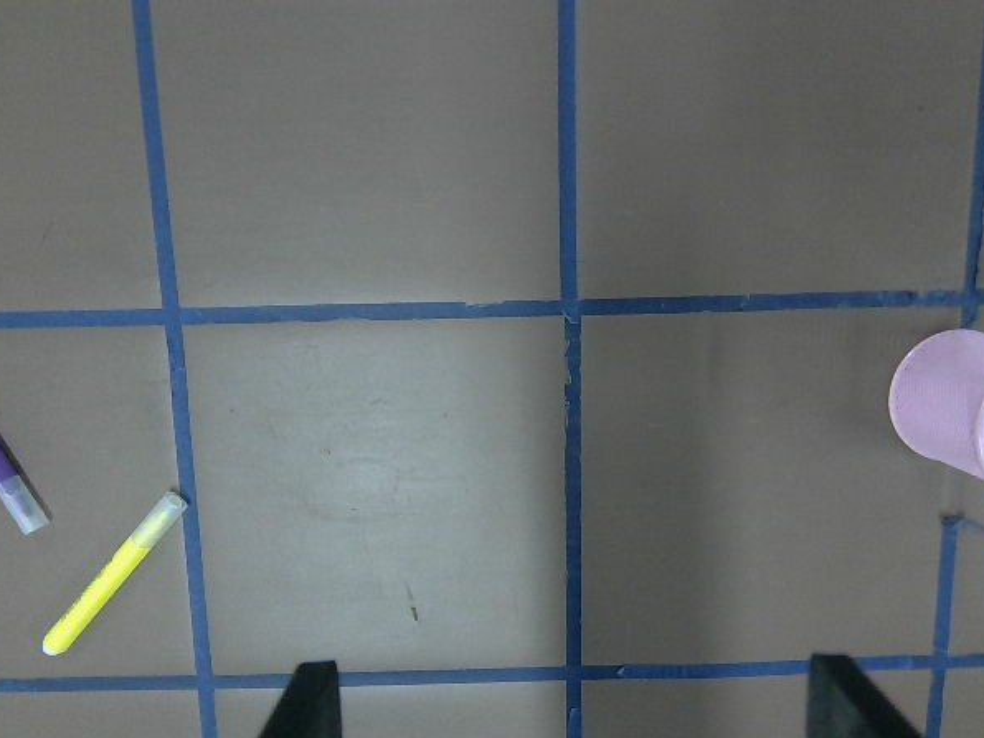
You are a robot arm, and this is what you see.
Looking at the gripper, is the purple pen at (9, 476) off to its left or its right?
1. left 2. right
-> 1
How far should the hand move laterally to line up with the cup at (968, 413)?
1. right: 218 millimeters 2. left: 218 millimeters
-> 1
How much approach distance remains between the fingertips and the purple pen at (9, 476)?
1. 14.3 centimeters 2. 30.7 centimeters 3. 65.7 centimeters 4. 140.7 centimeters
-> 2
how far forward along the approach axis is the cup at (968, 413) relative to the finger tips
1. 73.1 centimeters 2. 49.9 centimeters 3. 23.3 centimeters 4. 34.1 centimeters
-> 3
